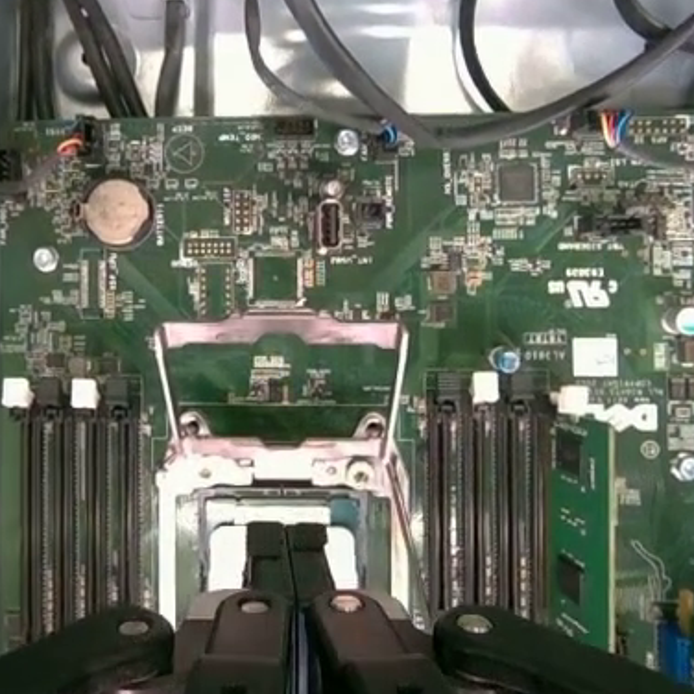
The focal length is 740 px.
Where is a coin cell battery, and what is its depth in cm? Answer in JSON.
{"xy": [115, 209], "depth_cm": 22.4}
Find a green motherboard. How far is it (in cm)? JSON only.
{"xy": [490, 281], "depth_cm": 22.3}
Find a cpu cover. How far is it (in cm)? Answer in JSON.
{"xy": [220, 333], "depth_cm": 22.4}
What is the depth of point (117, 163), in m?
0.23
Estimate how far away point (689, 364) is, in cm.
21.8
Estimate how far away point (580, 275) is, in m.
0.22
